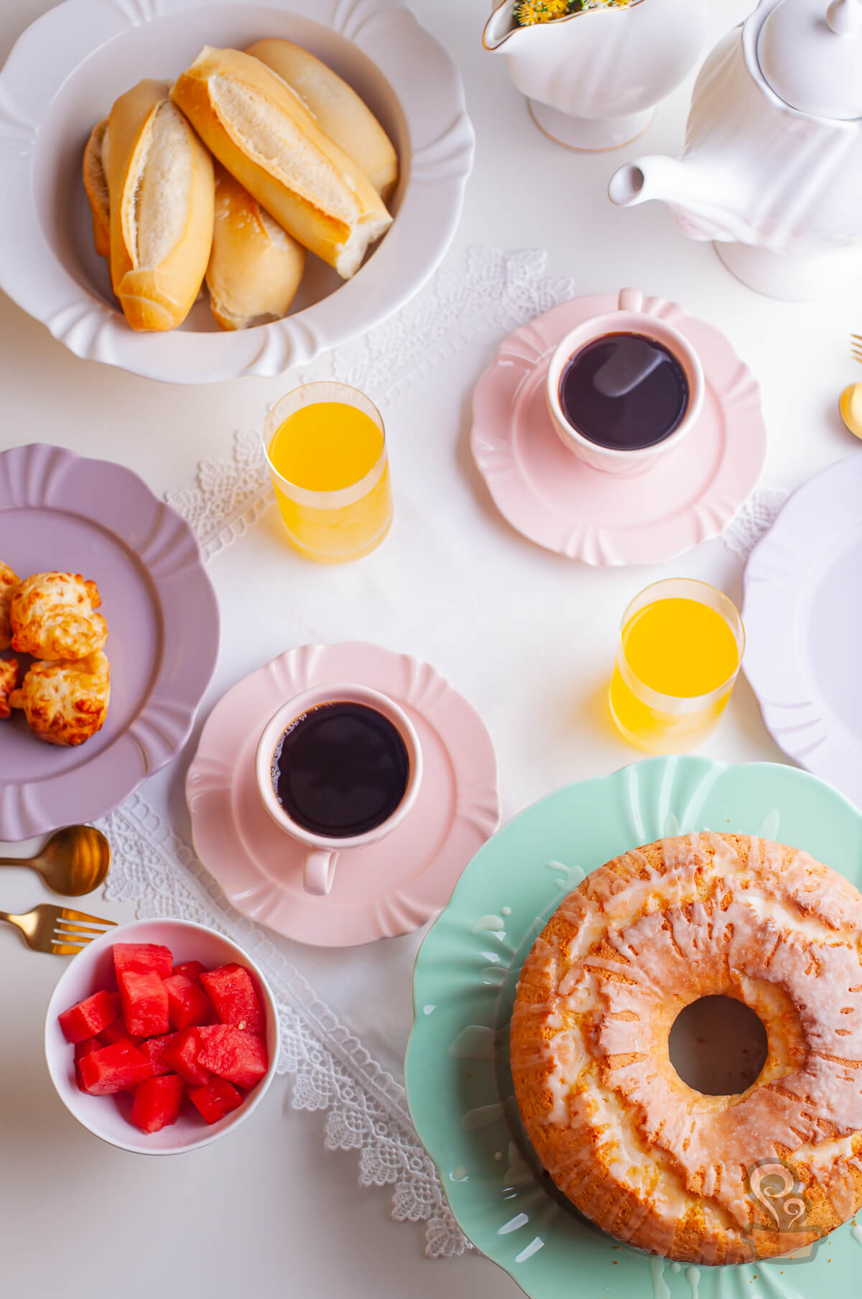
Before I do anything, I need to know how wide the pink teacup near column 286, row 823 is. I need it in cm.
7.9 cm.

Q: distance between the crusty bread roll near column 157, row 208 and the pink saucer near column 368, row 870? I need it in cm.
35.6 cm.

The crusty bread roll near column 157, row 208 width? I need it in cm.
5.2 cm.

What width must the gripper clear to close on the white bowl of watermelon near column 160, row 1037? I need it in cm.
10.9 cm.

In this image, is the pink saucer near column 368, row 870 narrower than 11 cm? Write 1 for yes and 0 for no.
0

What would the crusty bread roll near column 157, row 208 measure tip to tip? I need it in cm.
12.8 cm.

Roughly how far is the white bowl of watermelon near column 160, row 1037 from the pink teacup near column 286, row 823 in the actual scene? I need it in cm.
11.6 cm.

